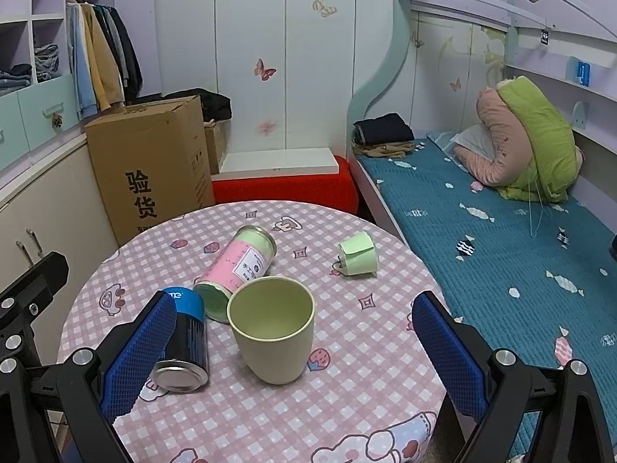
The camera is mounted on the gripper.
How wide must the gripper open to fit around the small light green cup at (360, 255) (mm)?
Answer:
about 52 mm
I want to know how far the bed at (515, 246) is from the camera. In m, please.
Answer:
about 0.894 m
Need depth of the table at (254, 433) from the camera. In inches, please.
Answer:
about 9.5 in
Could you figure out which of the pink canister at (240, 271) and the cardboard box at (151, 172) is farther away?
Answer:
the cardboard box
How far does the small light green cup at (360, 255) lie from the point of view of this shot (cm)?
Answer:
about 41.6 cm
